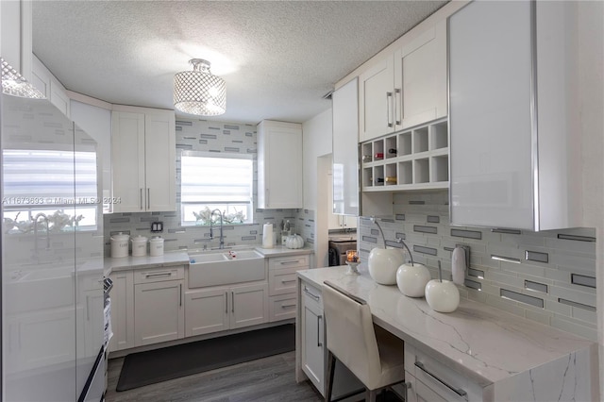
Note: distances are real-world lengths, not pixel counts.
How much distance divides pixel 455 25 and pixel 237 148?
2.93 metres

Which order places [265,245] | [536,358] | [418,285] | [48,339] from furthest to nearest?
[265,245]
[418,285]
[536,358]
[48,339]

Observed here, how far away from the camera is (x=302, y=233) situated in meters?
3.87

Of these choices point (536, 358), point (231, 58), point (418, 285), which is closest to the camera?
point (536, 358)

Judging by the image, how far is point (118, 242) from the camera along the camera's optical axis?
119 inches

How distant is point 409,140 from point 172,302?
2671mm

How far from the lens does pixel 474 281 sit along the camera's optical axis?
1.67 m

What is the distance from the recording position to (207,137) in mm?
3658

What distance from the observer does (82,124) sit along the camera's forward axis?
2.70 metres

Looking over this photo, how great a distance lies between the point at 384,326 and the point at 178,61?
2.21m

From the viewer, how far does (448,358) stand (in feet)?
3.53

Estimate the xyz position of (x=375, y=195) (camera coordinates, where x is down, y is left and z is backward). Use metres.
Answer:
(-0.04, -0.57, -2.23)

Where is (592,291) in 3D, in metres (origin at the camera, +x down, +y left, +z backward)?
(0.37, -1.18, -1.17)

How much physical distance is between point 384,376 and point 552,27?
1.72 meters

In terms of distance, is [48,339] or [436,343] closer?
[48,339]

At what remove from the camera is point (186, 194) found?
3.62 metres

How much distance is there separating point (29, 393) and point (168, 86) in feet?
8.08

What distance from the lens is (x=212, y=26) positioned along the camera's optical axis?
1.68 m

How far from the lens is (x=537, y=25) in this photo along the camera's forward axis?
1.07m

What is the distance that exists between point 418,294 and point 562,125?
1.07 m

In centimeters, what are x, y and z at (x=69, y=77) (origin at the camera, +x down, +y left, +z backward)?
(-100, 189, -234)

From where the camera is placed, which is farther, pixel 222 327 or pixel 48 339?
pixel 222 327
